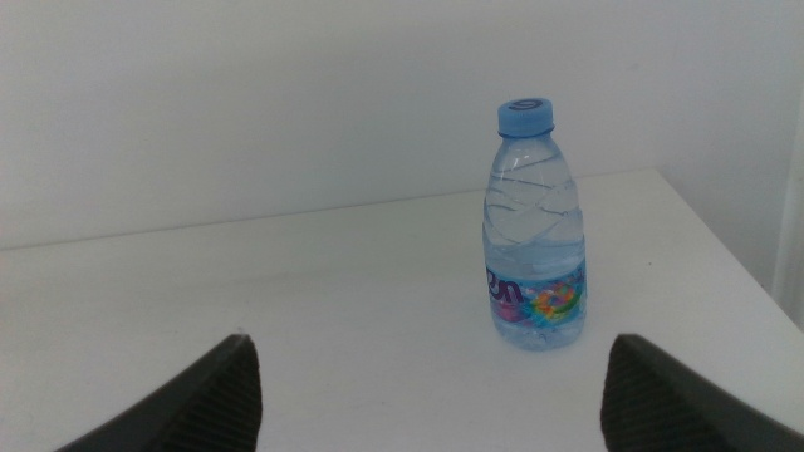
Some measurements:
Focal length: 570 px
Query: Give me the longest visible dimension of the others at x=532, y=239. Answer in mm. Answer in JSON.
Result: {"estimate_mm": 160}
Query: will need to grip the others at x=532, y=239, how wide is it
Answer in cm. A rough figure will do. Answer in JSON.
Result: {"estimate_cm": 6}
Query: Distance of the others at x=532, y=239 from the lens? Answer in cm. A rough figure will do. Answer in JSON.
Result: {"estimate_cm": 33}
